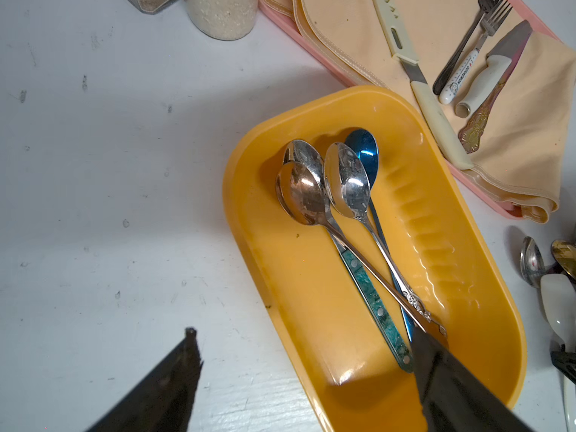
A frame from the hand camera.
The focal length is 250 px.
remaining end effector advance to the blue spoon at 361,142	15.1 centimeters
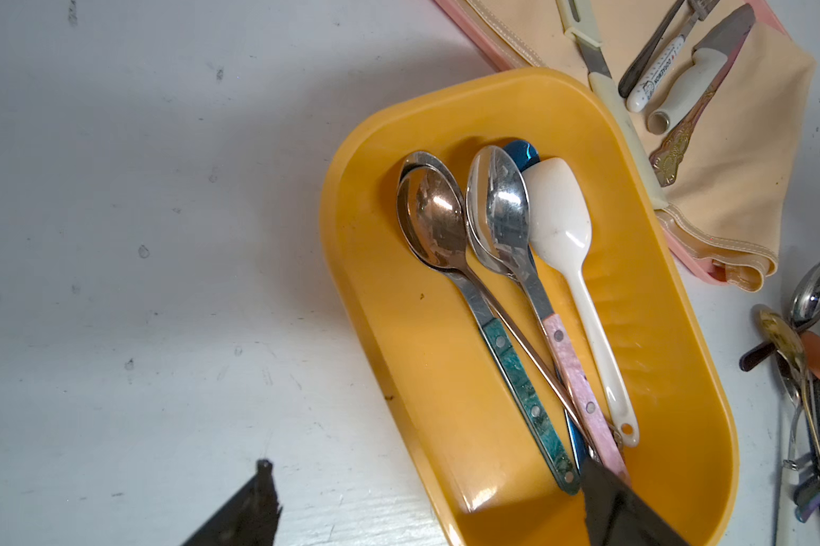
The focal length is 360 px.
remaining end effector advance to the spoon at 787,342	17.7 centimeters
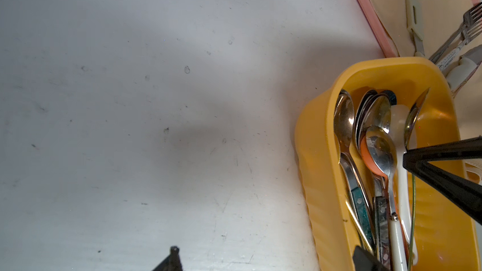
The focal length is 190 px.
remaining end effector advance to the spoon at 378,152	11.0 centimeters
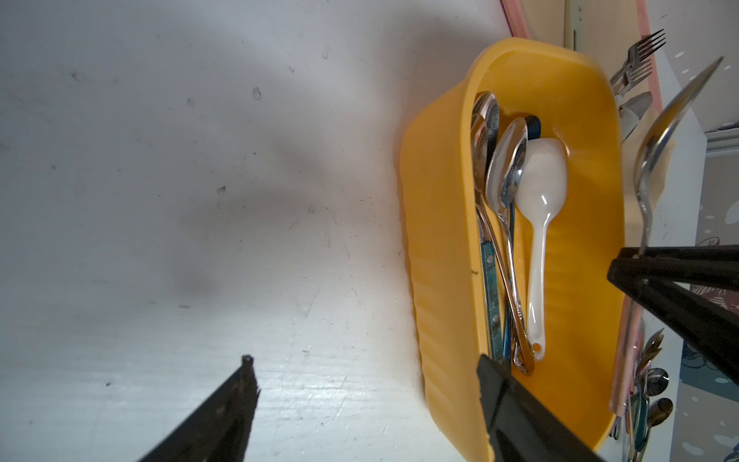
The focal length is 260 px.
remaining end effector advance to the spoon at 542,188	13.2 centimeters
